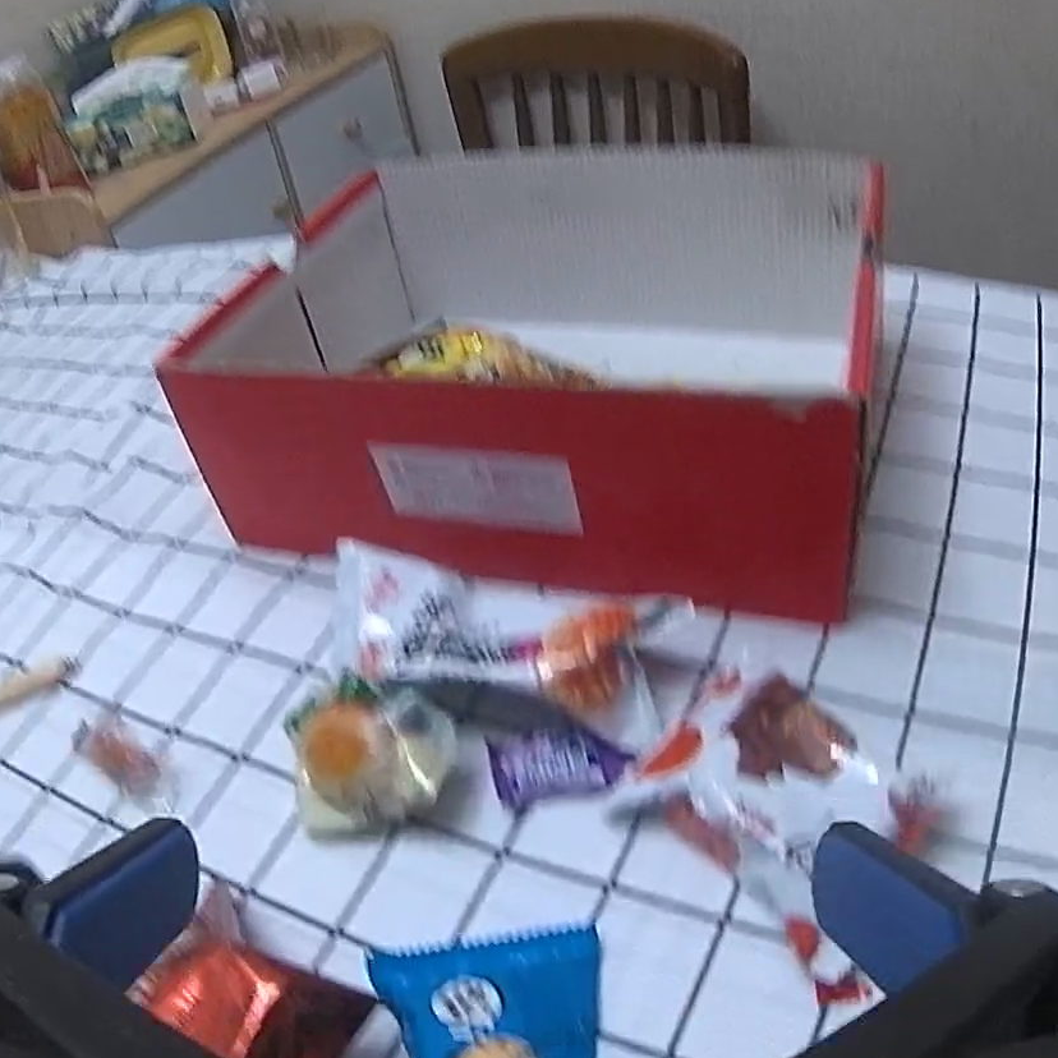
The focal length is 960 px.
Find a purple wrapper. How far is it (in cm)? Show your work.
Position in the image: (550, 768)
Edge pixels: (492, 784), (618, 745)
Size in pixels = √((618 - 492)² + (784 - 745)²) = 132 px
Actual size ≈ 4.5 cm
Depth = focal length × actual size / size in pixels = 960 × 4.5 / 132 = 32.7 cm
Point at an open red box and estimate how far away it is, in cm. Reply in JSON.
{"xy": [533, 477], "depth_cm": 33.6}
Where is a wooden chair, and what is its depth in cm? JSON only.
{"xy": [593, 76], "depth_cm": 109.1}
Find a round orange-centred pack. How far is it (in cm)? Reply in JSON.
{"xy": [357, 757], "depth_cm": 30.5}
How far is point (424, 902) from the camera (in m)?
0.299
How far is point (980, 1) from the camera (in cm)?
83.9
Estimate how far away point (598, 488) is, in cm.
33.0
